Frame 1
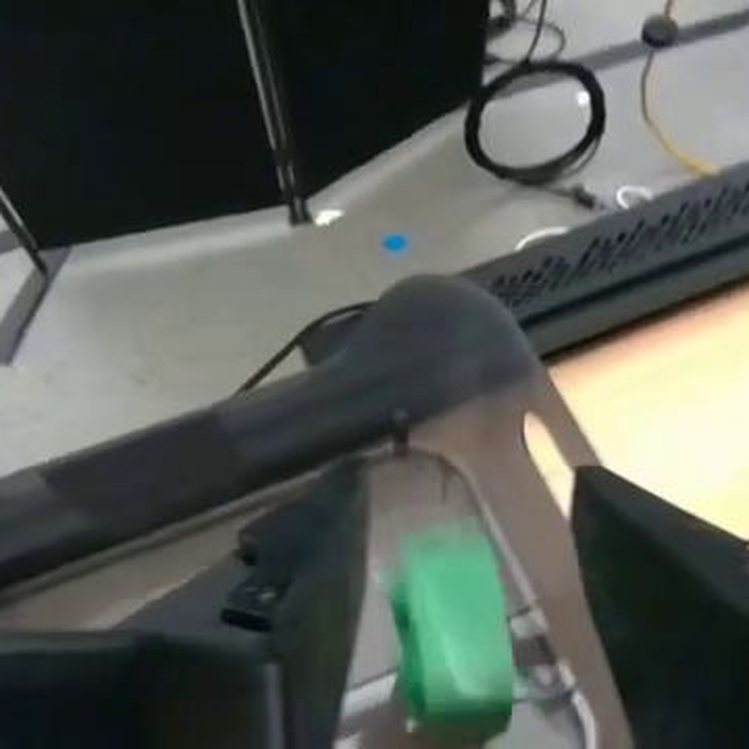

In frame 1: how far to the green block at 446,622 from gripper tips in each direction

4 mm left, 38 mm down, 16 mm forward.

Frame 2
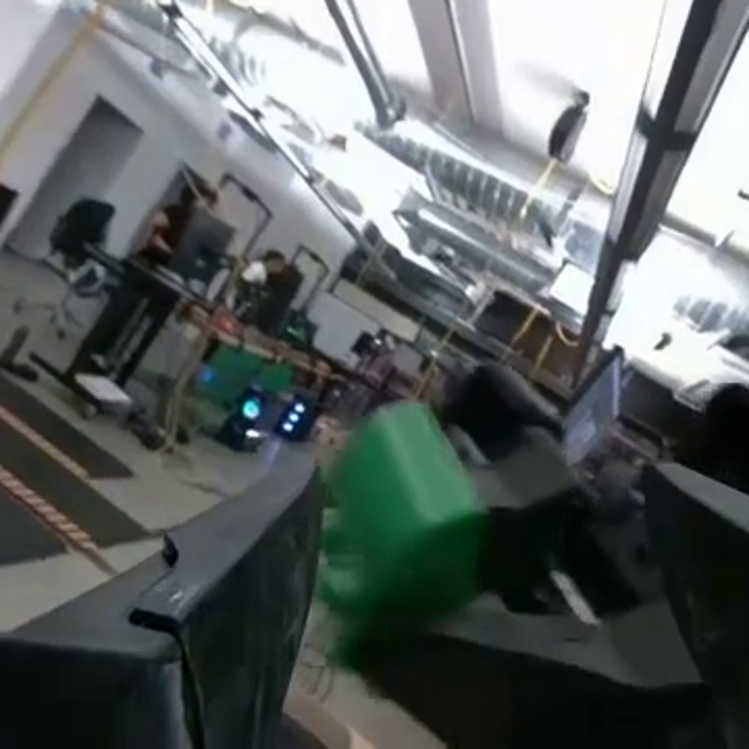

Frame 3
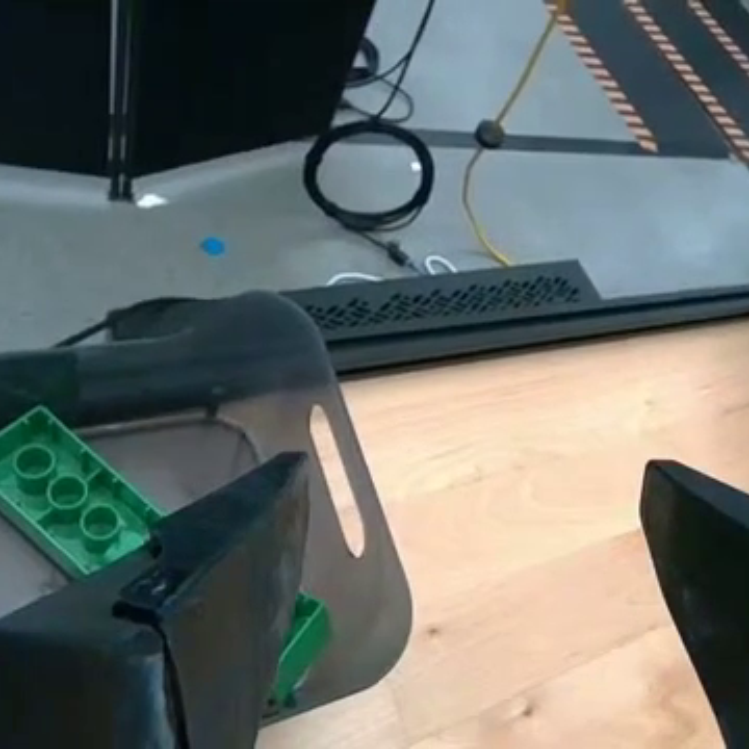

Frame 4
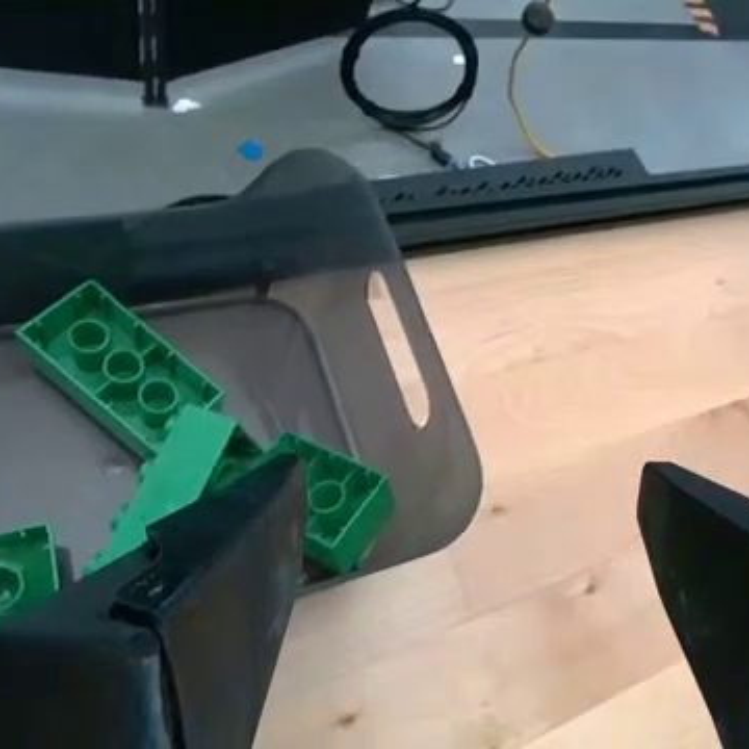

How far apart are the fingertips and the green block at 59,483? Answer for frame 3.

192 mm.

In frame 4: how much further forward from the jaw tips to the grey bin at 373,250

137 mm.

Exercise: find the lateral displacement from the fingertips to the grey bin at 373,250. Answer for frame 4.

26 mm left.

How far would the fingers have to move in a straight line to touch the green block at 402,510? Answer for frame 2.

15 mm.

